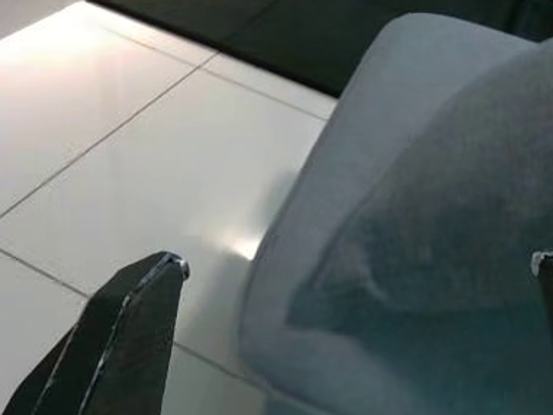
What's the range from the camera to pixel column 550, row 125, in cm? The depth is 24.7 cm.
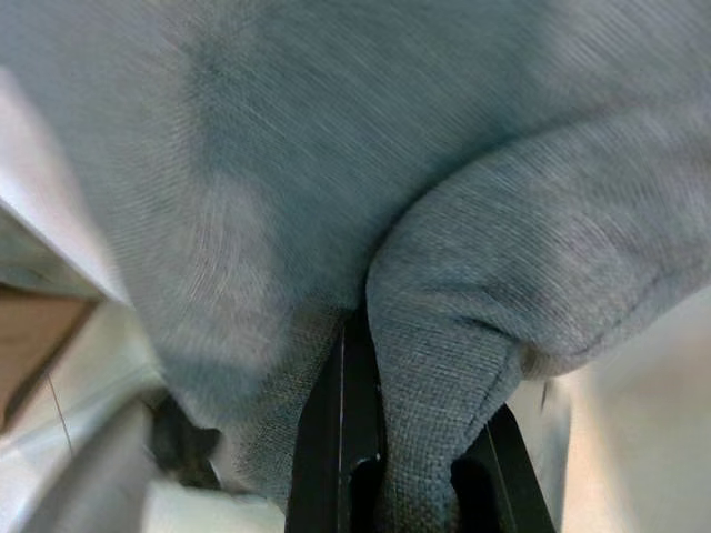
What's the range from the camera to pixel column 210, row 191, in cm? The depth is 8.9 cm.
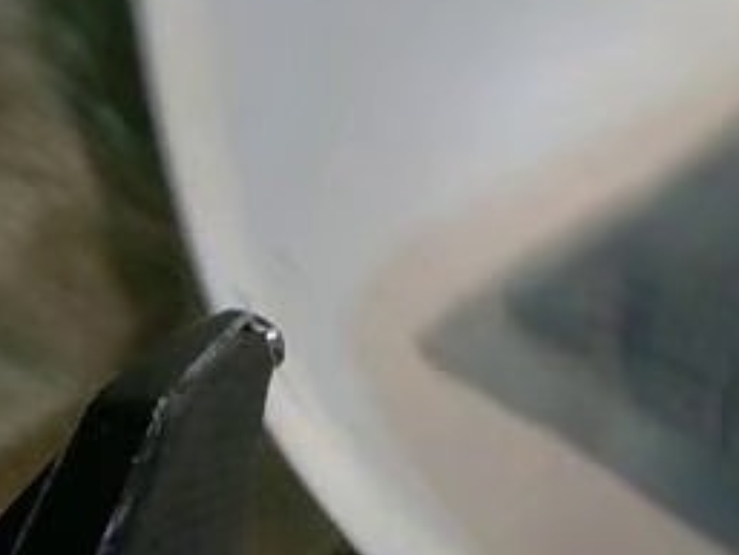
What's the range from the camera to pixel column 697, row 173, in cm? The depth is 46.1 cm.
